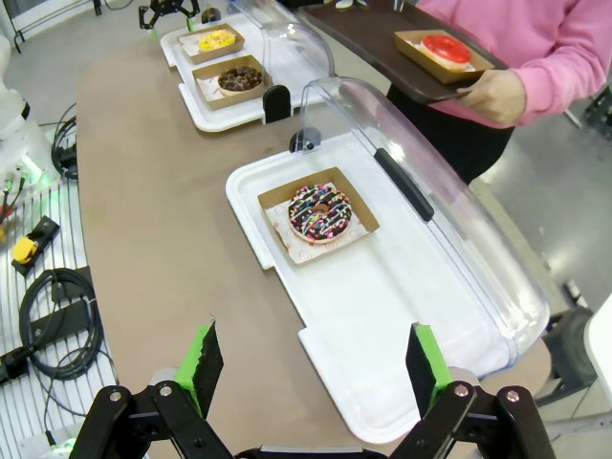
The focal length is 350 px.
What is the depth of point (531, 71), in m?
0.408
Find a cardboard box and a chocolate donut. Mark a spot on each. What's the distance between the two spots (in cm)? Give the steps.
Cardboard box: at (479, 62), depth ~ 48.6 cm
Chocolate donut: at (319, 209), depth ~ 50.4 cm
Difference across the image ~ 37.7 cm
Depth difference = 50.4 - 48.6 = 1.8 cm
Total distance = sqrt(difference across the image**2 + depth difference**2) = sqrt(37.7**2 + 1.8**2) = 37.7 cm
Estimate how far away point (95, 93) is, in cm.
68.5
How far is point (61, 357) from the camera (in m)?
0.530
